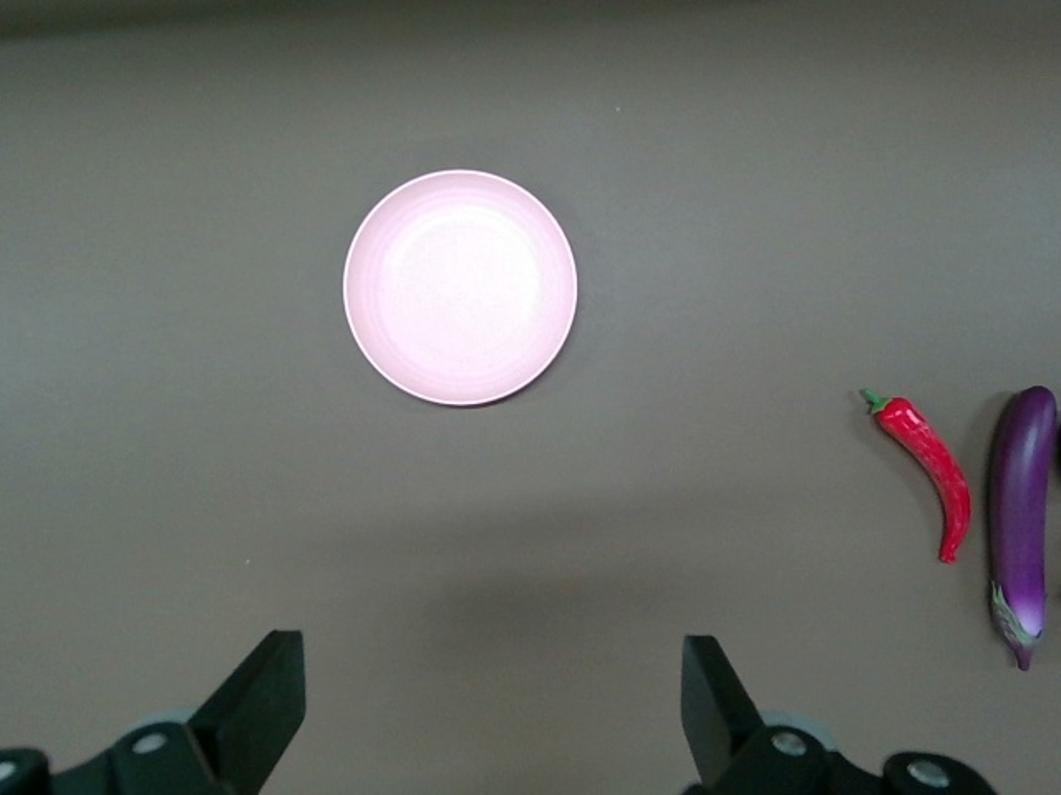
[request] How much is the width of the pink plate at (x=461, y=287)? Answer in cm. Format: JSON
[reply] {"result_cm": 19.9}
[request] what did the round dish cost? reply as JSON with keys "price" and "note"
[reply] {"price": null, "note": "can't tell the price from a photo"}
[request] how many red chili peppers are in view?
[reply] There is one red chili pepper.
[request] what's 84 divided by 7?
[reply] 84 divided by 7 is 12.
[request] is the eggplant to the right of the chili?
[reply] Yes, it's to the right.
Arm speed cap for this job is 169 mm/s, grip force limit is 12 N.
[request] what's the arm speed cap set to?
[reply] 169 mm/s
